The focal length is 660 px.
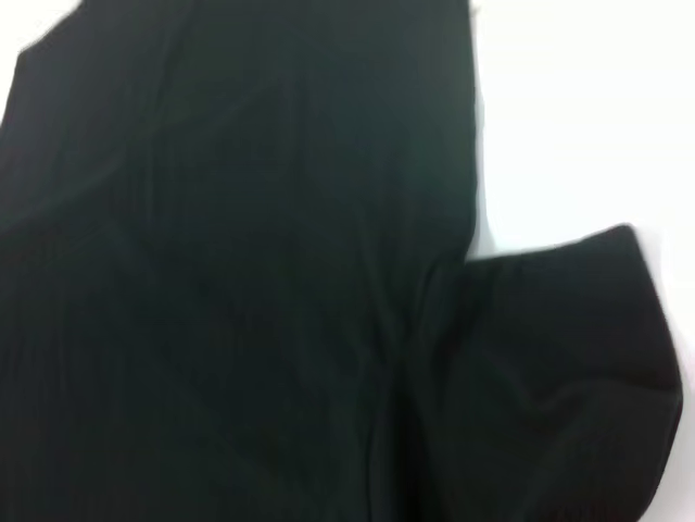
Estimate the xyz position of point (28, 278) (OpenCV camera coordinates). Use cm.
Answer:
(-25.7, 1.3, 52.5)

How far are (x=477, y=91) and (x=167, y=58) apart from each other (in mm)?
300

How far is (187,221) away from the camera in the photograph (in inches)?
16.86

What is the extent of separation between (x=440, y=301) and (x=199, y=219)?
0.643 ft

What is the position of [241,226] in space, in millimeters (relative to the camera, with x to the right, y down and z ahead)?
(-67, -22, 393)

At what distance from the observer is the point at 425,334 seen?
0.941 ft

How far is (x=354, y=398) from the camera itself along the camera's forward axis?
0.295 meters

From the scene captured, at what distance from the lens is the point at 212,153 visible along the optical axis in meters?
0.440

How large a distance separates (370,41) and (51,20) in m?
0.501

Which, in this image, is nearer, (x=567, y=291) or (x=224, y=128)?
(x=567, y=291)

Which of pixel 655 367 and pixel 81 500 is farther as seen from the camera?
pixel 81 500

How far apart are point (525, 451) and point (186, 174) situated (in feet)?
0.986

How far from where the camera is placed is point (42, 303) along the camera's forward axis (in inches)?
19.54

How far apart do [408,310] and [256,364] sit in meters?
0.092

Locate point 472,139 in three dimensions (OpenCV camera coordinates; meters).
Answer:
(0.057, -0.059, 0.317)

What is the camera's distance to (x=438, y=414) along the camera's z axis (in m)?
0.270

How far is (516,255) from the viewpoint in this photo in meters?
0.279

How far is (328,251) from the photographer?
13.53 inches

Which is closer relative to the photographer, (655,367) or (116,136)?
(655,367)

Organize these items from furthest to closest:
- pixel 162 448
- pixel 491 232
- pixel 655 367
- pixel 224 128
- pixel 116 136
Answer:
1. pixel 116 136
2. pixel 224 128
3. pixel 162 448
4. pixel 491 232
5. pixel 655 367

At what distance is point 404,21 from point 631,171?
6.84 inches

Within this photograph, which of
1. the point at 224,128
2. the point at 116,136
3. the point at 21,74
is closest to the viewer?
the point at 224,128

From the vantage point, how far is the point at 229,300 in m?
0.374
